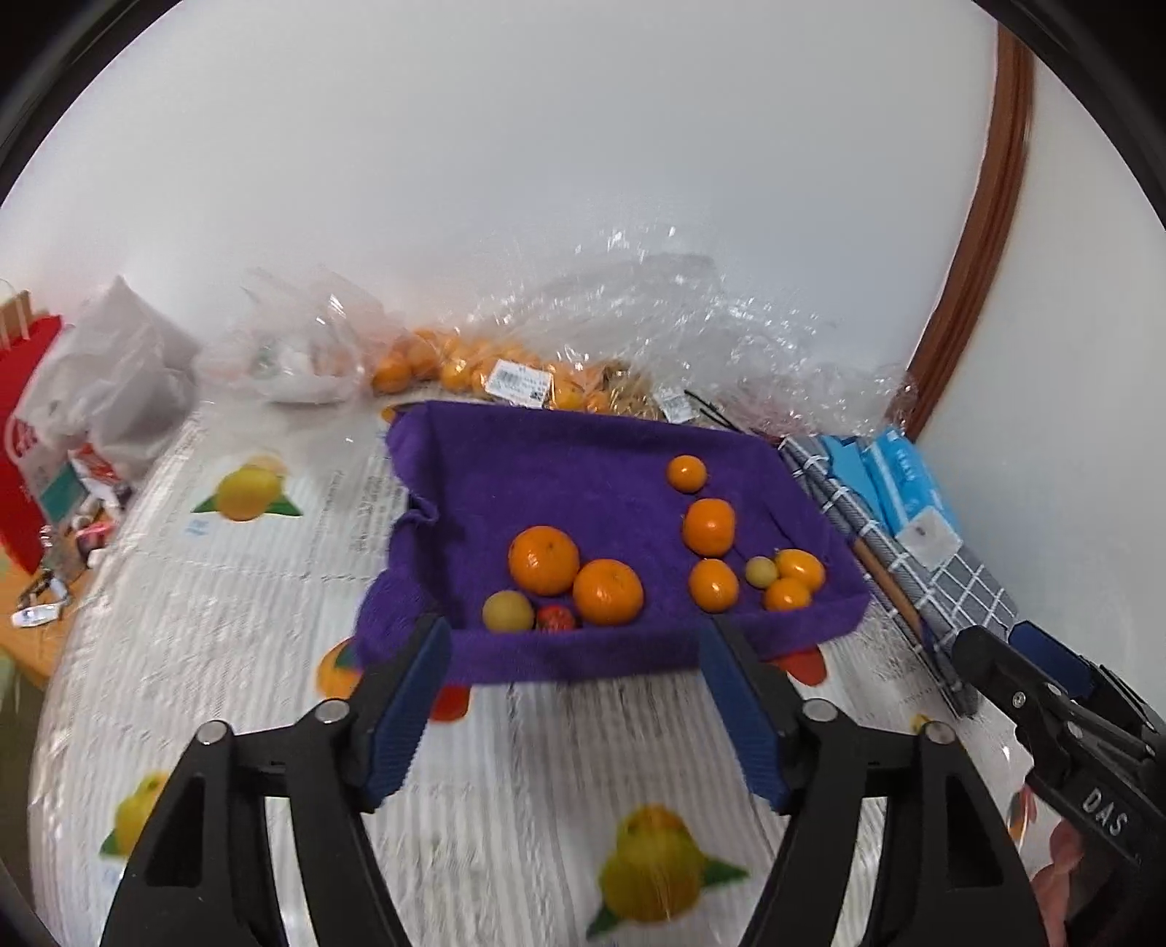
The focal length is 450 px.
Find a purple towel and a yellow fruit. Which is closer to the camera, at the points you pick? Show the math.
Purple towel: at (483, 471), depth ≈ 33.5 cm
Yellow fruit: at (508, 610), depth ≈ 22.6 cm
Depths: 22.6 < 33.5
Closer to the camera: yellow fruit
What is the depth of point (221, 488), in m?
0.25
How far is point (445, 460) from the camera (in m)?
0.32
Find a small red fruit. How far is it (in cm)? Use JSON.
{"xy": [552, 616], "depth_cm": 23.3}
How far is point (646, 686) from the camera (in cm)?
24.0
